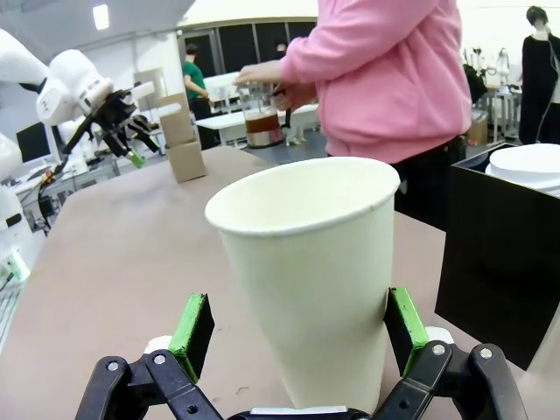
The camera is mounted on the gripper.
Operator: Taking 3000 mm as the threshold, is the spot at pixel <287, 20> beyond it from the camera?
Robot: Yes
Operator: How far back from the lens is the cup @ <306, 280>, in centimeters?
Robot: 10.6 cm
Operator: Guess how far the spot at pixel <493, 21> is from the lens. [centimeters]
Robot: 341.8 cm
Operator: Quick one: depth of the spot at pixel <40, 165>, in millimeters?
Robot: 2648 mm
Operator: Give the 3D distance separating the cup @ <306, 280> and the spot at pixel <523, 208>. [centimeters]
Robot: 16.0 cm
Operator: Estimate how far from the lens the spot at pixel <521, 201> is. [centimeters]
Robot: 16.2 cm
